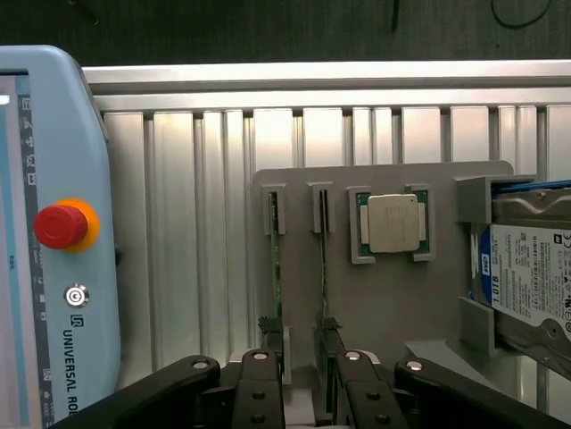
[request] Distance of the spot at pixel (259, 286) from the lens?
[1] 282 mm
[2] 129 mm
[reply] 1
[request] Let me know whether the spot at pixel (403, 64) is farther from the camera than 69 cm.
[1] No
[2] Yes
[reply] 1
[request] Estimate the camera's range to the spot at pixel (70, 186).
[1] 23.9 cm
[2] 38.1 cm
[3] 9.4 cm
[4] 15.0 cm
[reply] 1
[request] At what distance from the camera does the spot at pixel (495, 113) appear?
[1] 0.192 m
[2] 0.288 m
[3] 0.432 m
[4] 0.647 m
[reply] 2
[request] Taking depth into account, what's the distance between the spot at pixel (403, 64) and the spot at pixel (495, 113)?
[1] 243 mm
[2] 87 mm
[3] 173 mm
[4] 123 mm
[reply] 2
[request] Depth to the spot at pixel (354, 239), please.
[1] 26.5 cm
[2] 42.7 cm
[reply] 1
